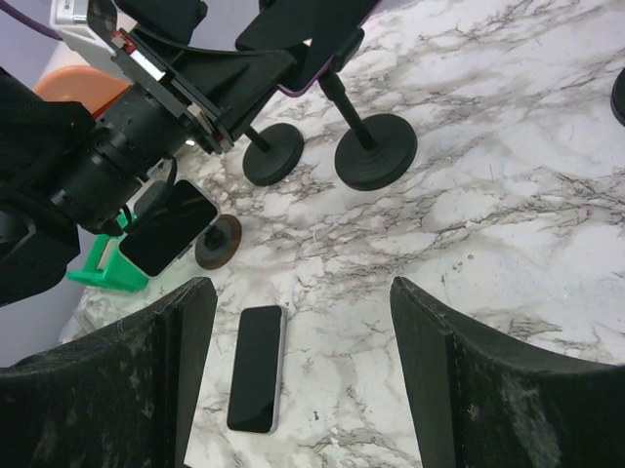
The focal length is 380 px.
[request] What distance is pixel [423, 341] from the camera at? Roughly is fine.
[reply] Roughly 10 cm
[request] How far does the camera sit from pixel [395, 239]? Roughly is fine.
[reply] Roughly 44 cm
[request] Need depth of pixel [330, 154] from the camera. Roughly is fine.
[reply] Roughly 55 cm
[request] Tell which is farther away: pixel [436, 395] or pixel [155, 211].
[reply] Pixel [155, 211]
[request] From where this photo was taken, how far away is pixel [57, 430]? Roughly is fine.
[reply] Roughly 6 cm
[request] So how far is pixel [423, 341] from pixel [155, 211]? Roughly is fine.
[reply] Roughly 49 cm
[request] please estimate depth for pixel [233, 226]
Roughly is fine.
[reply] Roughly 59 cm
